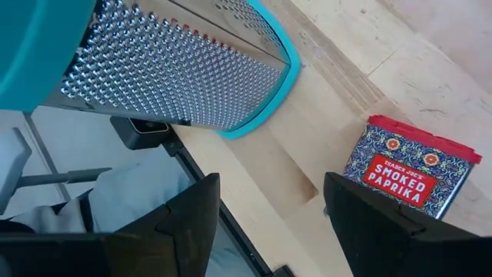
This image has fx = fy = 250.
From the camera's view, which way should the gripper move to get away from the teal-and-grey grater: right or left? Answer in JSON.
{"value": "right"}

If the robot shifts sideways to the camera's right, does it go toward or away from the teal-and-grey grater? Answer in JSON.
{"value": "away from"}

